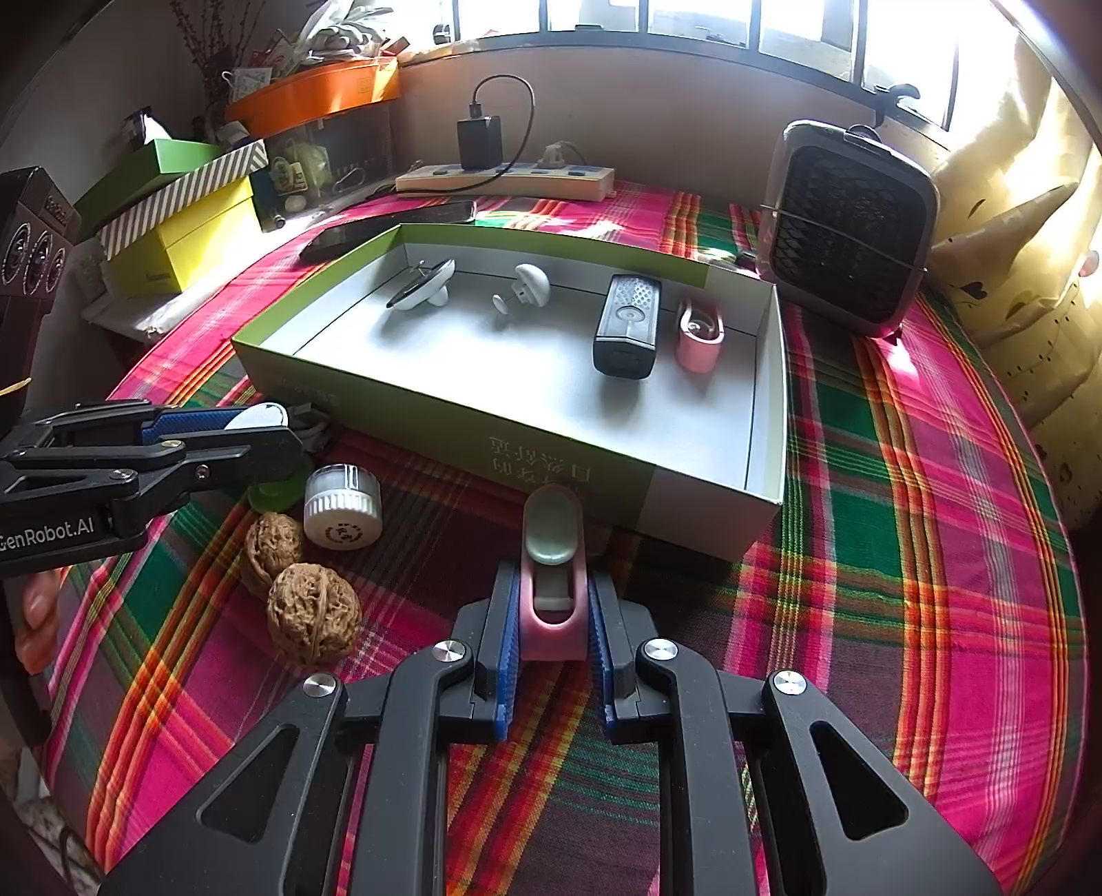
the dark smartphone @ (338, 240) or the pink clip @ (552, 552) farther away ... dark smartphone
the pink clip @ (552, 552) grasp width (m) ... 0.017
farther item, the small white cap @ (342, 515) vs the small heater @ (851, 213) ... small heater
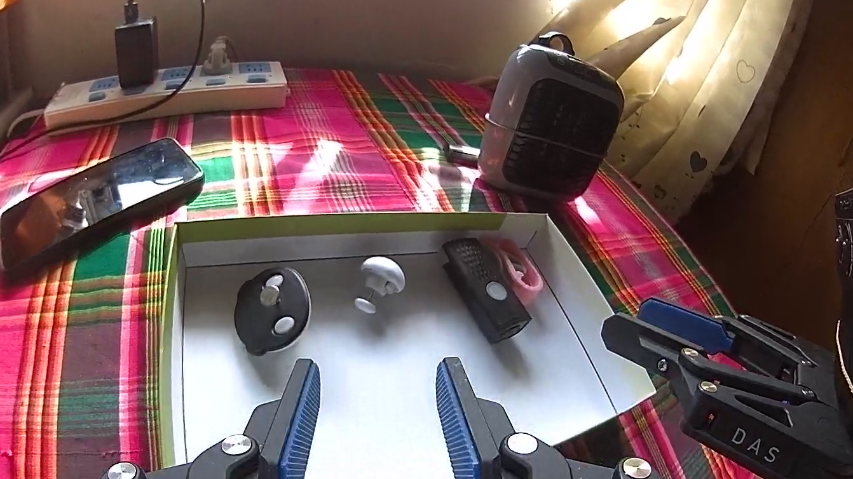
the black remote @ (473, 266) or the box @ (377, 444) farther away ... black remote
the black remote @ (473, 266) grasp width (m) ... 0.030
